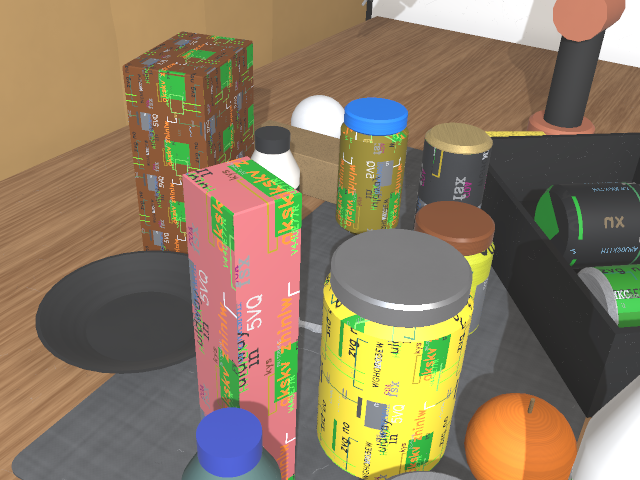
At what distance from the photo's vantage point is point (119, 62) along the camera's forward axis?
2.872ft

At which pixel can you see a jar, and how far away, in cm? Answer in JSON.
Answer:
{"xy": [371, 164], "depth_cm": 62.1}

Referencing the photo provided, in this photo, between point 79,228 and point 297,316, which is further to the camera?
point 79,228

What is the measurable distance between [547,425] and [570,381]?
117 millimetres

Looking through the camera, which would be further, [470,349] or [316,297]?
[316,297]

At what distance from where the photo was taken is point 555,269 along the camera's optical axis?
0.52 m

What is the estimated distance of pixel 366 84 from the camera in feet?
3.38

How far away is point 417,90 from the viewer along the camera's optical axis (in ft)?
3.33

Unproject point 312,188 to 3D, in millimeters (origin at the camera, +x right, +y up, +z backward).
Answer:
(-8, 53, -725)

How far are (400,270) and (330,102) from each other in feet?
1.46

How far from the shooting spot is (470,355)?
0.53 m

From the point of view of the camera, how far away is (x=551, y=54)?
118.8 cm

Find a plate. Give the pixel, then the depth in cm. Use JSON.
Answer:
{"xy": [121, 314], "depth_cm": 55.1}

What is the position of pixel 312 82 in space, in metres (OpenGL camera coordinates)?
(-0.011, 0.232, -1.028)

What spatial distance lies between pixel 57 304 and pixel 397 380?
29.2 centimetres

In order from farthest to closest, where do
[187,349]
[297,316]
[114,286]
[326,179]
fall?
[326,179]
[114,286]
[187,349]
[297,316]

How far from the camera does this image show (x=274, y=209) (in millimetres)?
304

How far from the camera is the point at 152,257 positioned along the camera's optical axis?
590mm

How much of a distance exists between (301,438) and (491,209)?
11.27 inches
